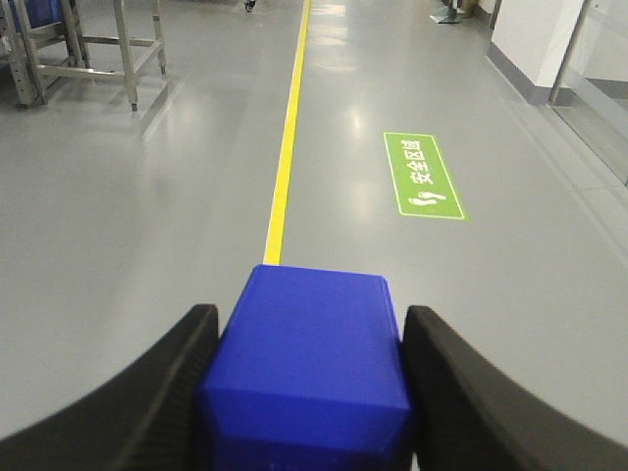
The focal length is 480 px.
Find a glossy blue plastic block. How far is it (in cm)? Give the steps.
Pixel: (301, 392)
Endpoints: (210, 368), (400, 368)
Apparent span = 400 − 210 = 190 px
Physical span ≈ 4.1 cm
Distance from the camera = focal length × physical span / apparent span = 480 × 4.1 / 190 = 10.4 cm
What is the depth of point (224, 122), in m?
2.52
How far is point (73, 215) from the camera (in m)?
1.79
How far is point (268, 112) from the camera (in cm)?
266.4
